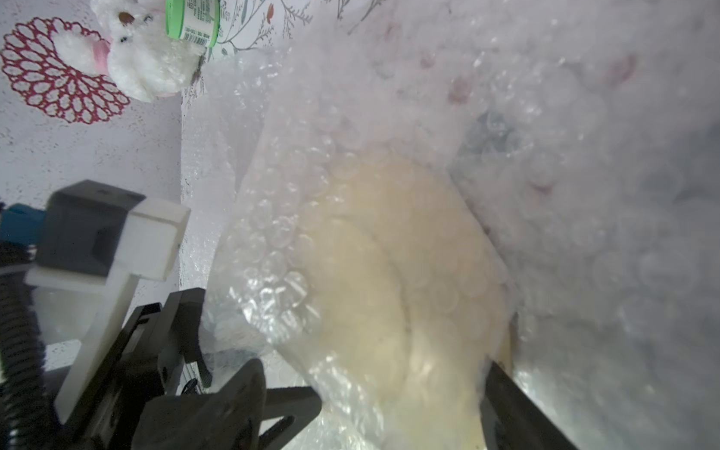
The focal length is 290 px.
In this picture, how far from the camera is point 676,109? Reply in plain English.
Answer: It's roughly 7.1 centimeters from the lens.
Judging by depth only, is point 315,288 nearer to the viewer than point 105,166? Reply YES or NO.
Answer: YES
does the camera sit more than 3 centimeters from point 679,5
Reply YES or NO.
Answer: YES
Need the closer of point 278,13 and point 493,120 to the camera. Reply in plain English.
Answer: I'd say point 493,120.
Tell me the distance from the viewpoint to point 349,444. Reply in plain English.
Answer: Looks like 18.3 centimeters.
Quick check: how far is point 679,5 from point 676,109? Reply in plain English.
Answer: approx 2.5 centimeters
